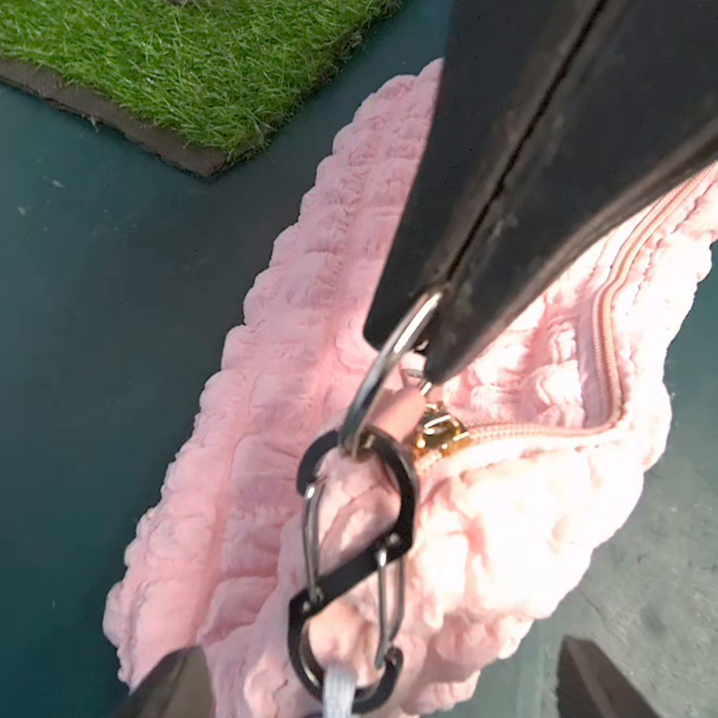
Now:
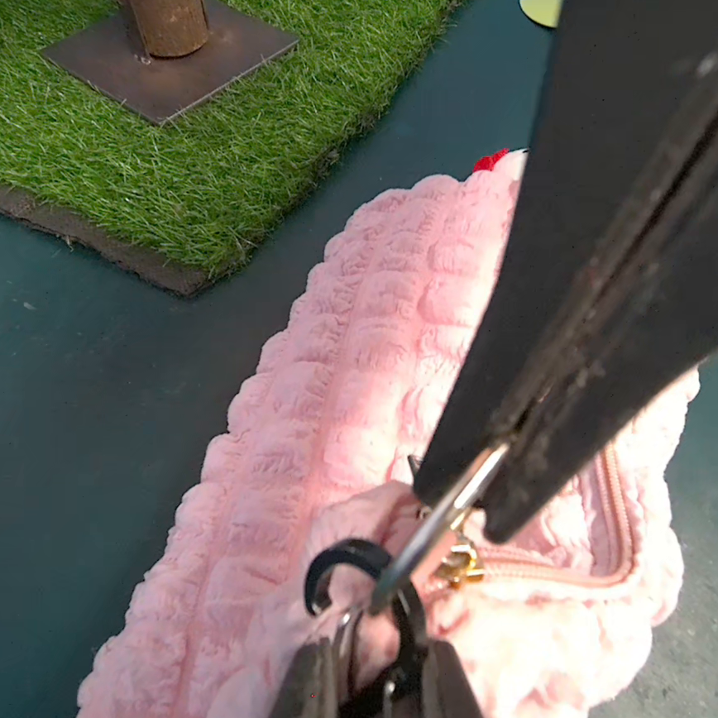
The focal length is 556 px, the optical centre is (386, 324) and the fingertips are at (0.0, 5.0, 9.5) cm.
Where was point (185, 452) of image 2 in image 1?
[208, 341]
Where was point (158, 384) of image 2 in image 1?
[179, 261]
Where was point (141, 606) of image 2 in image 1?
[175, 480]
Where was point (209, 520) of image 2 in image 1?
[231, 404]
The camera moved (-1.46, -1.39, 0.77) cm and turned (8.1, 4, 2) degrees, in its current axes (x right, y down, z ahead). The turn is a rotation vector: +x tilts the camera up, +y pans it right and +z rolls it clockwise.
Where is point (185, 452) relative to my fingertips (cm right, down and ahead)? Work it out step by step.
In image 1: (208, 341)
Lens distortion: small, but non-square pixels can throw off triangulation
Estimated depth: about 24.7 cm
Right of the camera: about -8.9 cm
Down from the camera: about 5.3 cm
Offset = (right, down, depth) - fingertips = (-8.9, 5.3, 24.7) - (0.0, 5.0, 9.5) = (-8.9, 0.3, 15.2) cm
If I closed now, would that point be between the fingertips? no
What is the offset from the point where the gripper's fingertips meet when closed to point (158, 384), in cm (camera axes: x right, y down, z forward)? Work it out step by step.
In image 1: (179, 261)
Lens distortion: small, but non-square pixels can throw off triangulation
Estimated depth: about 26.4 cm
Right of the camera: about -10.8 cm
Down from the camera: about 2.6 cm
Offset = (right, down, depth) - fingertips = (-10.8, 2.6, 26.4) - (0.0, 5.0, 9.5) = (-10.8, -2.4, 16.9) cm
If I closed now, would that point be between the fingertips? no
